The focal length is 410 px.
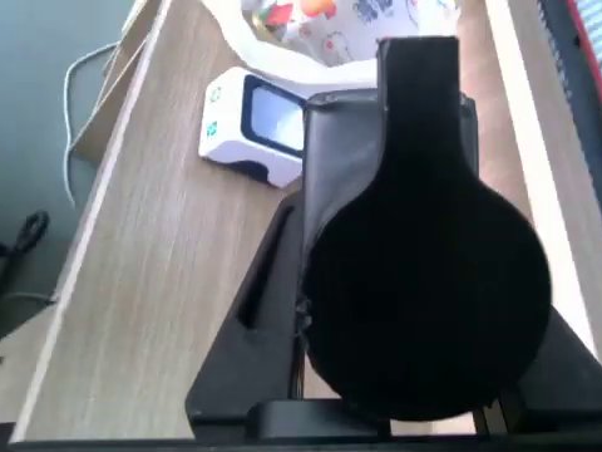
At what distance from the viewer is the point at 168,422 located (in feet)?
1.14

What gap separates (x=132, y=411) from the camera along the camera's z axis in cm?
33.0

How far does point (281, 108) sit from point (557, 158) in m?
0.29

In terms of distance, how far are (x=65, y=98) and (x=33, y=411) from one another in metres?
0.99

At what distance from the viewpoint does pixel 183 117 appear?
44.5 cm

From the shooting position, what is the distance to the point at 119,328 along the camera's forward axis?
1.119 ft

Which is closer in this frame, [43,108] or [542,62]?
[542,62]

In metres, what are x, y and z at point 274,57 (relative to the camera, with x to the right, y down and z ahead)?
(-0.029, -0.186, 0.455)

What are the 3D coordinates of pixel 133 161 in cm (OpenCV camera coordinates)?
(-15.2, -5.9, 38.9)

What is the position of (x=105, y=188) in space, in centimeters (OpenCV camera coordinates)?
(-16.5, -3.2, 36.4)

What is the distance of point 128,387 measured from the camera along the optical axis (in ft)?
1.09

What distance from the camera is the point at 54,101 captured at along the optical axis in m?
1.05

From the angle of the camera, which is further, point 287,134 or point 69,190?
point 69,190

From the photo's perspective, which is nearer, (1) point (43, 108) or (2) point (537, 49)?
(2) point (537, 49)

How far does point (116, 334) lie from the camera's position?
1.107 feet

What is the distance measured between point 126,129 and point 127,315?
17.0 cm

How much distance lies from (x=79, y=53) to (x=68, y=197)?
0.41 m

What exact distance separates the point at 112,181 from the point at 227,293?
15.0 centimetres

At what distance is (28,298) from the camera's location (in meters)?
0.89

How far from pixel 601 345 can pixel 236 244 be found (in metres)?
0.34

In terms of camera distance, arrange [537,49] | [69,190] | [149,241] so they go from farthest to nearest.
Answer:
1. [69,190]
2. [537,49]
3. [149,241]

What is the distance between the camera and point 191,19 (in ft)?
1.61

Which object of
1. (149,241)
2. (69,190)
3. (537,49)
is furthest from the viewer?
(69,190)
